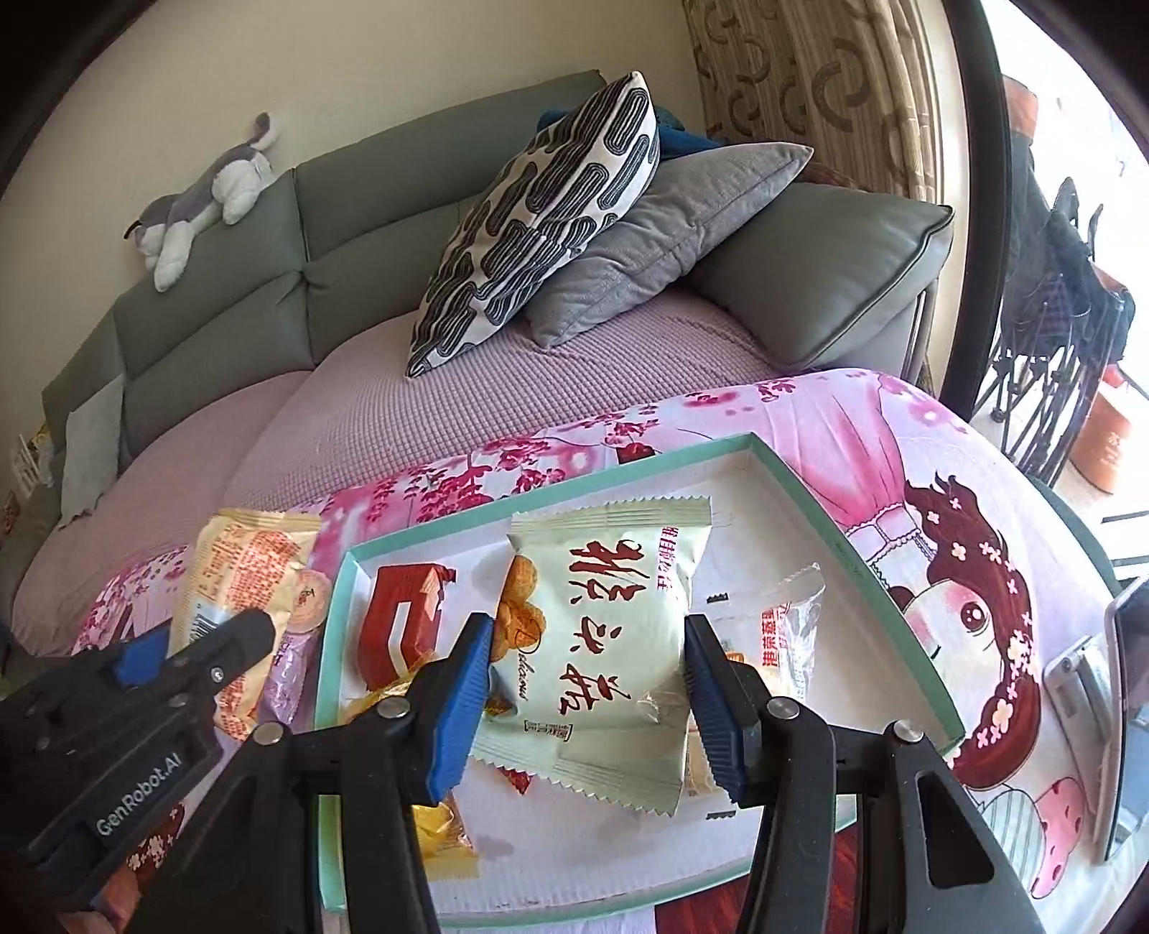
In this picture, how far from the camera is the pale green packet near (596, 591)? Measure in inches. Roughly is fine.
About 5 inches.

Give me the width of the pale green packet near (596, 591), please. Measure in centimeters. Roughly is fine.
About 5 centimeters.

